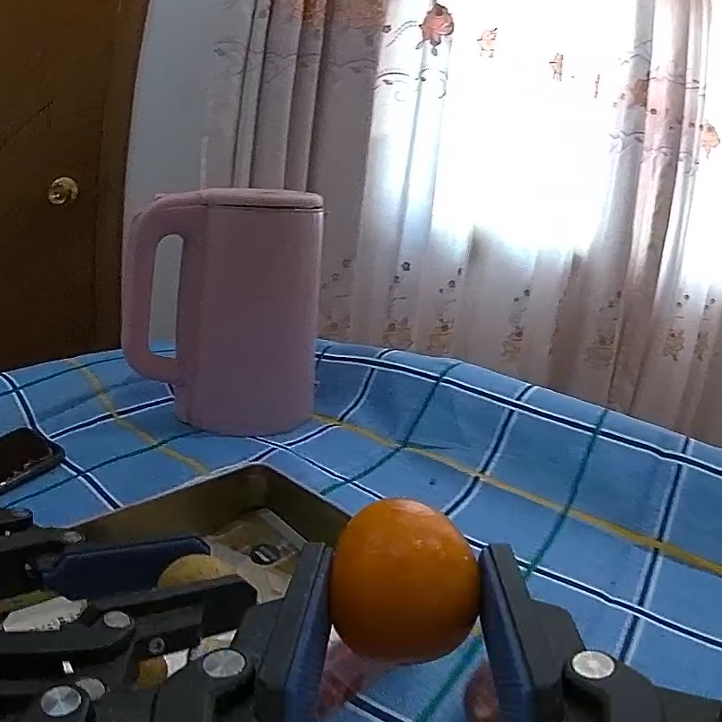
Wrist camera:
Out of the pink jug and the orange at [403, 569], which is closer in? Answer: The orange
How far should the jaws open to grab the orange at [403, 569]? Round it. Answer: 3 cm
